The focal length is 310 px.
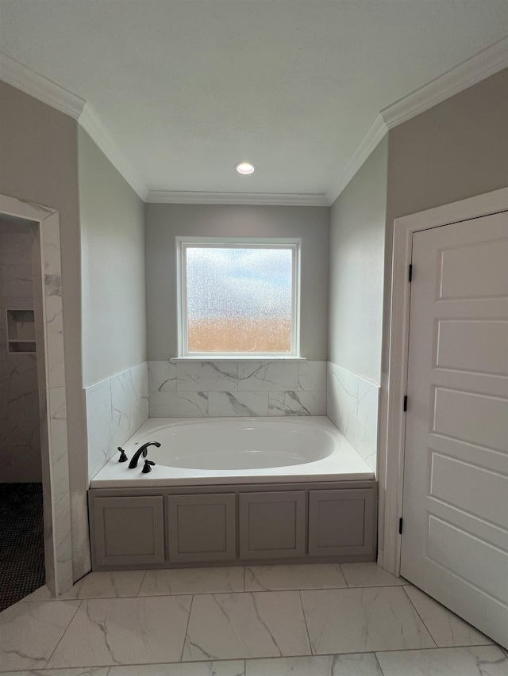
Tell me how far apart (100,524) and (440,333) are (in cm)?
219

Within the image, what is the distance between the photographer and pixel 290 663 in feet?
4.45

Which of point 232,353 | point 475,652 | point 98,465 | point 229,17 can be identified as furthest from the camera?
point 232,353

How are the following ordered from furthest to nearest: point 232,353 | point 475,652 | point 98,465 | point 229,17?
1. point 232,353
2. point 98,465
3. point 475,652
4. point 229,17

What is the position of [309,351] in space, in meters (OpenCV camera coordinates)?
(0.52, 0.13, 2.97)

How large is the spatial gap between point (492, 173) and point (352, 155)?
3.17 feet

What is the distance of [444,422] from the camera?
5.27 ft

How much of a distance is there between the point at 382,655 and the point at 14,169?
281cm

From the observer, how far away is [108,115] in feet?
5.65

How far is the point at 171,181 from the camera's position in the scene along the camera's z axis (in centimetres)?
254

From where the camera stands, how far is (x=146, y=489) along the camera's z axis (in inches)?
73.0

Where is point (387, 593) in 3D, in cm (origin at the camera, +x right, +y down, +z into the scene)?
(73, 140, 171)

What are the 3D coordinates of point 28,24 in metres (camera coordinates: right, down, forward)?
(-0.87, -1.21, 1.21)

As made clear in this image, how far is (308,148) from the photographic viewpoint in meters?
2.04

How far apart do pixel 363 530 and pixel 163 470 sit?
1.29m

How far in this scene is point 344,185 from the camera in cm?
246

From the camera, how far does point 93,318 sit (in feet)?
6.09

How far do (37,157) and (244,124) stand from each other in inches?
43.2

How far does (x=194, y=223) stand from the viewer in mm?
2840

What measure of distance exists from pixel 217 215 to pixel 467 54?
1.95 metres

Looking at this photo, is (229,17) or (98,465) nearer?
(229,17)

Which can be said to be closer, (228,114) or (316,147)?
(228,114)

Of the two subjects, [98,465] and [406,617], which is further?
[98,465]
